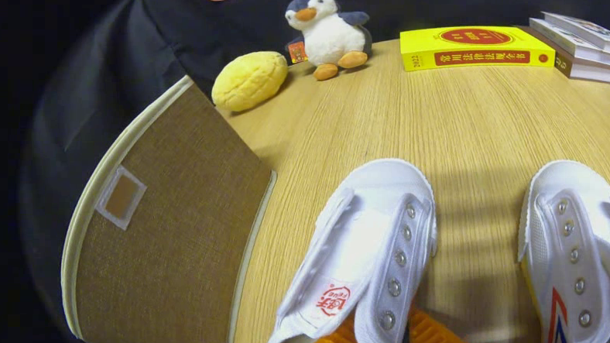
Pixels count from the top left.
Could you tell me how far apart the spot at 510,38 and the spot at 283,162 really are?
Straight line: 47.1 cm.
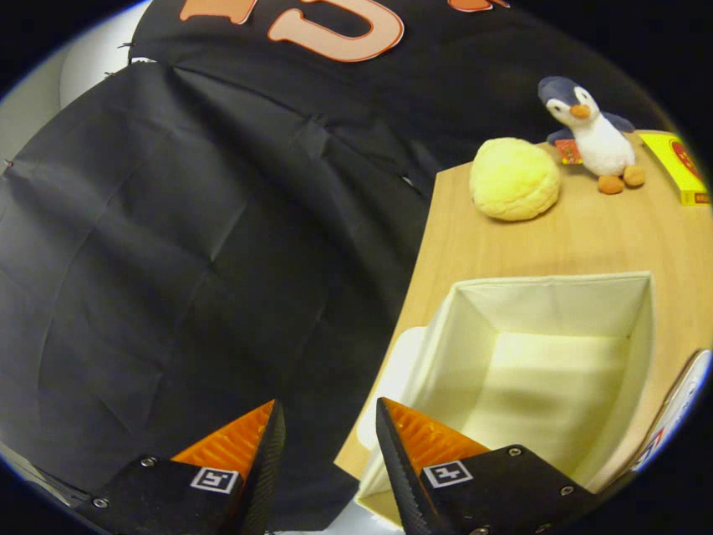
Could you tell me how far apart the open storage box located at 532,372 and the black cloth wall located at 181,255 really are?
Straight line: 84.9 cm.
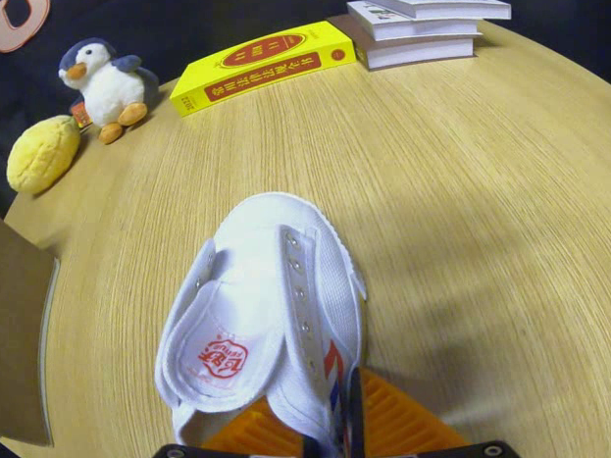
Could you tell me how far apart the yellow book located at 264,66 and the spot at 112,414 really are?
Straight line: 48.4 cm.
